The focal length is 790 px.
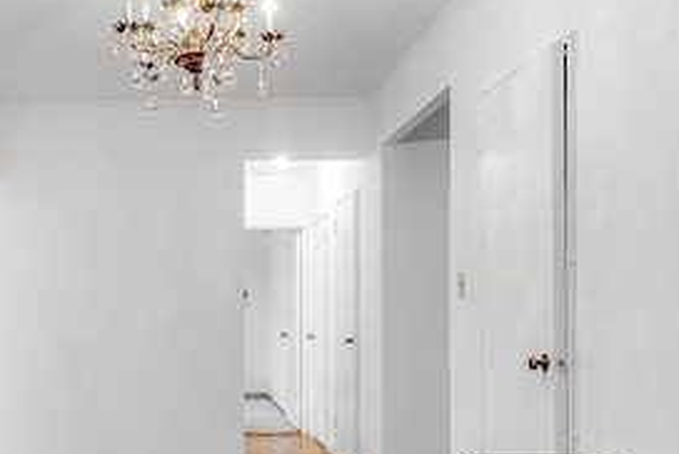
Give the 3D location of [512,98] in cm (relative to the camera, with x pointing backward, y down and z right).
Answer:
(-345, -49, 65)

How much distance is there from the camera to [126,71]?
16.0ft

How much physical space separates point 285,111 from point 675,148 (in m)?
3.59

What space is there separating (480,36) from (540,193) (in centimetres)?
103

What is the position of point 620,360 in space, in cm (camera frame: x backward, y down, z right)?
(-264, 43, 84)

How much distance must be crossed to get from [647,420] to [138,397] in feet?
12.1

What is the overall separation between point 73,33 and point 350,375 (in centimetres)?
344

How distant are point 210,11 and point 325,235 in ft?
14.7

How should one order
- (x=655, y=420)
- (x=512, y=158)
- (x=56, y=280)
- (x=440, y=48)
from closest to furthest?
1. (x=655, y=420)
2. (x=512, y=158)
3. (x=440, y=48)
4. (x=56, y=280)

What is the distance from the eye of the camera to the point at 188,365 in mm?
5392

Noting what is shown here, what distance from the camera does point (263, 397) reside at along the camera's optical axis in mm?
11105

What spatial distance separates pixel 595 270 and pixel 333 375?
4385 mm

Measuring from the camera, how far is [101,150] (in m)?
5.45

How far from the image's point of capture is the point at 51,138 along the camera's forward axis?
213 inches

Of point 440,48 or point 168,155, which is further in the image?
point 168,155

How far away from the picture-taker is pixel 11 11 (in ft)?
12.6

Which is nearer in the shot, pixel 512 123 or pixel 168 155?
pixel 512 123

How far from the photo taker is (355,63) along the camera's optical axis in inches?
200

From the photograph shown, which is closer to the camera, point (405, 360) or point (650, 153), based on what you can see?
point (650, 153)

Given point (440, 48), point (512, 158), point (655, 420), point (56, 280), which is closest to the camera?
point (655, 420)

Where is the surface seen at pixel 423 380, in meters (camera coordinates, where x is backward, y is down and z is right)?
(-5.42, 1.03, 0.53)

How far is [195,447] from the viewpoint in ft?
17.5

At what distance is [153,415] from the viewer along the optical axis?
5314 millimetres
